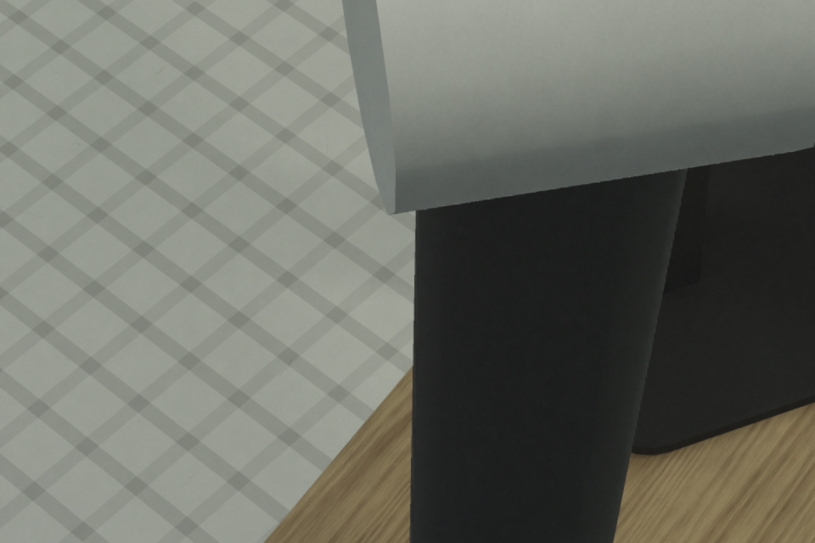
Give me the depth of pixel (450,467).
Answer:
The depth is 2.2 ft.
distance from pixel (740,420) to pixel (754,372)?
Answer:
About 0.1 ft apart.
What's the camera depth reading for pixel (752,344)?
Answer:
I'd estimate 4.2 ft.
how far away is pixel (18,257) from the camera in this shot
Answer:
Maybe 4.4 ft.
Estimate depth: pixel (740,420).
Answer:
I'd estimate 4.1 ft.
How far is pixel (37,131) from where the picture was taken?
Answer:
Around 4.6 ft.
Please tell me the depth of pixel (754,372) as seen from the camera.
Answer:
The camera is 4.2 ft from pixel (754,372).
